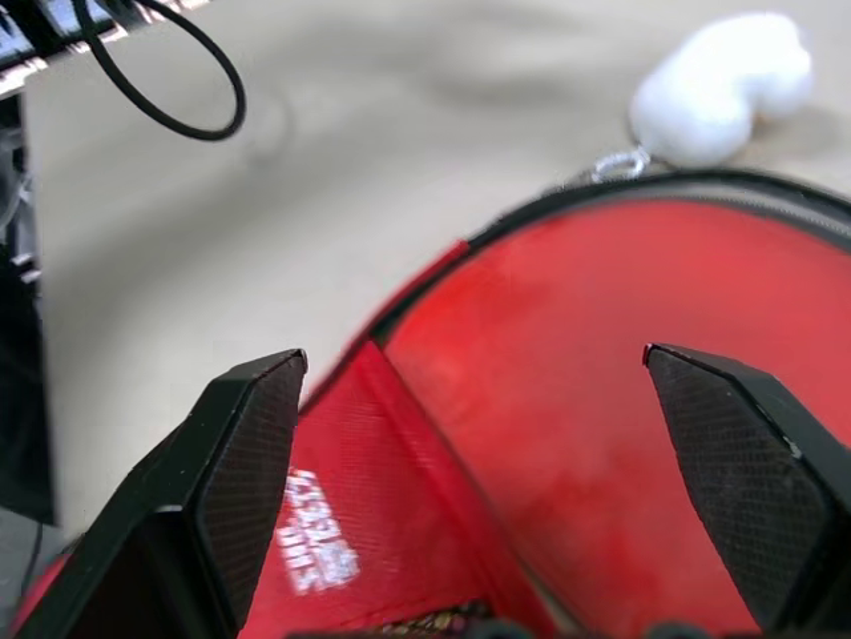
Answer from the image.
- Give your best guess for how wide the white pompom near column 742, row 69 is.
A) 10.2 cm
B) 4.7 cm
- B
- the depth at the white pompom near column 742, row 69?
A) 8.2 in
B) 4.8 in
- A
